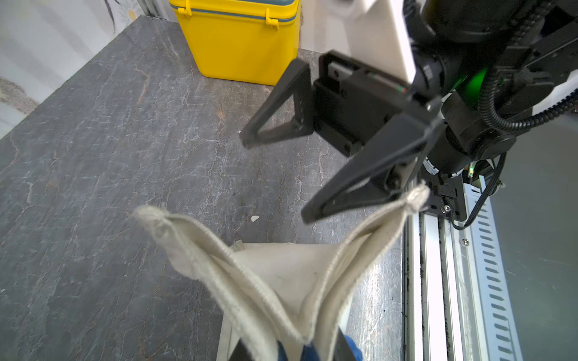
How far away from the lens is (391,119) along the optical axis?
0.372 ft

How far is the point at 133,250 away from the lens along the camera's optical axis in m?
0.277

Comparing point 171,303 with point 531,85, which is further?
point 171,303

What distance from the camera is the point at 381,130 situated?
0.372ft

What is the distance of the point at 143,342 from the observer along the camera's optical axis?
23.8 centimetres

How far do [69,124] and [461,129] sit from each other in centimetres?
61.1

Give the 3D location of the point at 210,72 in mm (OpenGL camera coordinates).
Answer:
(-165, 196, -398)

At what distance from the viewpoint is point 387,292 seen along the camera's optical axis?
272 millimetres

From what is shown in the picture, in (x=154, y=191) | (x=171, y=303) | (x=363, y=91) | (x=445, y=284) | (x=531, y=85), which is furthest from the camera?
(x=154, y=191)

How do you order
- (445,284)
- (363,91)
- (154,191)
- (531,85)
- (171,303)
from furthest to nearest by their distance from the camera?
(154,191), (445,284), (171,303), (531,85), (363,91)

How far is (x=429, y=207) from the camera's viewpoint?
0.311 metres

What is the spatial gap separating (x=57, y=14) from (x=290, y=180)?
53.9cm

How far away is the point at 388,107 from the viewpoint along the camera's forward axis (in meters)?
0.120

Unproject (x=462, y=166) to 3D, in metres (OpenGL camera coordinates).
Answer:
(0.251, 0.017, -0.300)

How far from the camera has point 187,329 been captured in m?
0.245

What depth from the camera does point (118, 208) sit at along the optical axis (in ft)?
0.978

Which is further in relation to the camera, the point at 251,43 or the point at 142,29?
the point at 142,29

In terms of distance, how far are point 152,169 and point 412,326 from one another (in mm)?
429

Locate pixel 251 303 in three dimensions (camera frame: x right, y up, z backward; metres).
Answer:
(-0.017, -0.047, -0.081)

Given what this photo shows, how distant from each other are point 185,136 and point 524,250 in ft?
1.835

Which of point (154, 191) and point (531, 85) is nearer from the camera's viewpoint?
point (531, 85)

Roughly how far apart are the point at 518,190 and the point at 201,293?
1.687ft
